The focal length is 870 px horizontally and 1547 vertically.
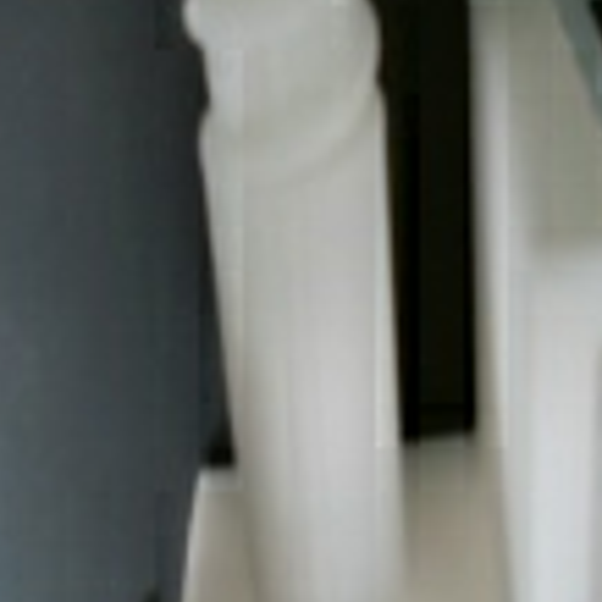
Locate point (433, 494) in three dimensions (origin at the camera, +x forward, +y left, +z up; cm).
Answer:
(8.5, -1.3, -1.0)

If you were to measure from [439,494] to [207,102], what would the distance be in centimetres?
3.1

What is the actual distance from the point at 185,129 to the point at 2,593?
0.043 meters

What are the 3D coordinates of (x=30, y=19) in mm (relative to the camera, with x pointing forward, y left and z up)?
(83, 26, 15)

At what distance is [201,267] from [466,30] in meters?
0.030

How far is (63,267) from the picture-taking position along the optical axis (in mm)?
92

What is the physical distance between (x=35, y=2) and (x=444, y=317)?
4.5 cm

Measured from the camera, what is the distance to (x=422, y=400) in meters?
0.093

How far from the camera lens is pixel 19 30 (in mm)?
84

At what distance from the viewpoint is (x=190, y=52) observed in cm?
8.4

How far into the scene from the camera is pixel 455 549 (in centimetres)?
8.1

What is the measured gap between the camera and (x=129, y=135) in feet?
0.284

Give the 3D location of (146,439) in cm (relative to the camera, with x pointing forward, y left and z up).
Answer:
(9.8, 1.7, -0.9)

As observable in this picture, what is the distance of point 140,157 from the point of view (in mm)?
87

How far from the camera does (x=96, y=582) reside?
0.105m

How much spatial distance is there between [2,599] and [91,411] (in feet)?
0.067

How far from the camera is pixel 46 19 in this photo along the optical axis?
83 mm
